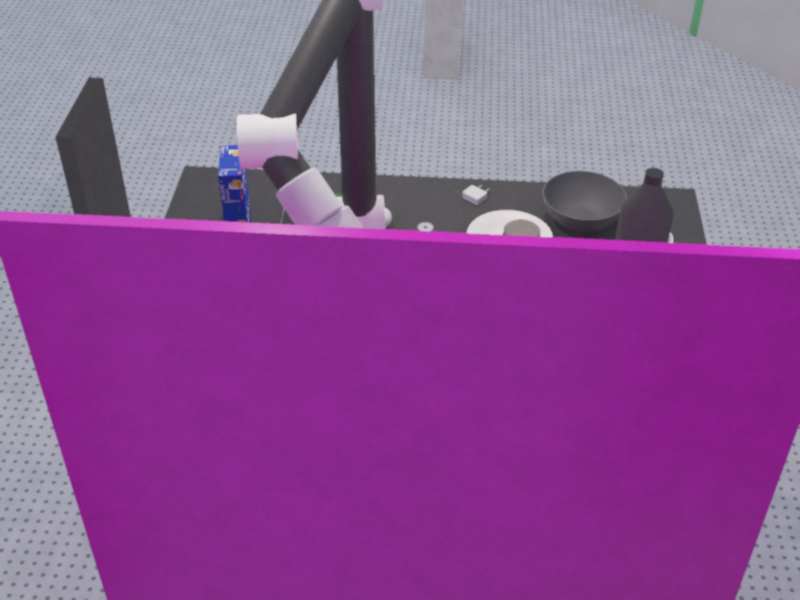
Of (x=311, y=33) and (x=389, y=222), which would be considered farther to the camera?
(x=389, y=222)

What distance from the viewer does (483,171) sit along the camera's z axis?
3.955 metres

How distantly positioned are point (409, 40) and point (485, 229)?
271.0 cm

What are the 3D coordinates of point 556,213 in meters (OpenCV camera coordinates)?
(0.304, -0.168, 2.120)

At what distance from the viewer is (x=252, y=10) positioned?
4886mm

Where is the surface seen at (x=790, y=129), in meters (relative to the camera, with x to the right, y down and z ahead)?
(1.492, -0.652, 4.171)

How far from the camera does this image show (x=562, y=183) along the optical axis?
221.8 cm

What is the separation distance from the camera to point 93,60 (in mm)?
4547

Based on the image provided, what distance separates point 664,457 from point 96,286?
85.2 centimetres

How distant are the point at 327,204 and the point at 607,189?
825mm

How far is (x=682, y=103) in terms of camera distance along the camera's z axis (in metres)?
4.309

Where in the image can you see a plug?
(475, 194)

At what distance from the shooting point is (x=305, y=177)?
1.571 metres

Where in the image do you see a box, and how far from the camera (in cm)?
(233, 186), 200.9 cm

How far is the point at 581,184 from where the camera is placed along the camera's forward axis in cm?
222.7

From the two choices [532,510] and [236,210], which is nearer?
[532,510]

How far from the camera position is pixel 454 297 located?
1438 mm

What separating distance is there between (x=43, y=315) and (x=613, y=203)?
3.822 ft

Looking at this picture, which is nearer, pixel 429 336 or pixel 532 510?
pixel 429 336
